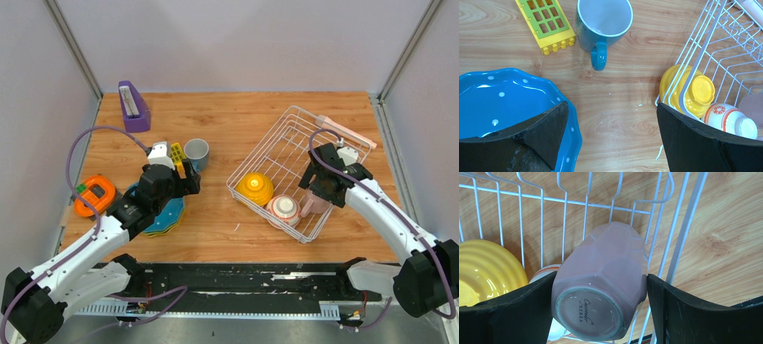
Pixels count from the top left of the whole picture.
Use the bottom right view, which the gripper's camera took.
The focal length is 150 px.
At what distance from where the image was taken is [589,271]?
0.11 meters

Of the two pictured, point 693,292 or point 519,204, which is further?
point 693,292

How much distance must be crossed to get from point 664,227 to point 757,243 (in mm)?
137

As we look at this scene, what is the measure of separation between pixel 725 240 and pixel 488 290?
336 mm

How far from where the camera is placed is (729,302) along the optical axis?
0.25 m

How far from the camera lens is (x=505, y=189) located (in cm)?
22.3

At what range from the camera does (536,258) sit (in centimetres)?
25.4

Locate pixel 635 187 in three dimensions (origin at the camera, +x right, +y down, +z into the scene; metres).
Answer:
(0.035, -0.096, 0.209)

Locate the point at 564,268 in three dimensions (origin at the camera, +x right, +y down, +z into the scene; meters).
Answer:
(-0.034, 0.008, 0.117)

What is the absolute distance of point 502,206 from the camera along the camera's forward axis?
23.1cm

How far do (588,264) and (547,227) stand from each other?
155 mm

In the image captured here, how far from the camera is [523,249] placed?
0.24 metres

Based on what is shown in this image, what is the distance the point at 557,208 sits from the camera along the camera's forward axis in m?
0.23

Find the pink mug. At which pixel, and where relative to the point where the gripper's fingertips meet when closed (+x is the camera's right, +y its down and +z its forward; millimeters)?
(602, 272), offset (1, -8, -45)

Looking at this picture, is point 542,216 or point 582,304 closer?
point 582,304

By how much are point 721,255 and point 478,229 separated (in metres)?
0.39

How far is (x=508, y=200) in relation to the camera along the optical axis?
227 millimetres

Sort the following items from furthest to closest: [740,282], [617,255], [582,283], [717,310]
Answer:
[740,282] > [617,255] > [582,283] > [717,310]
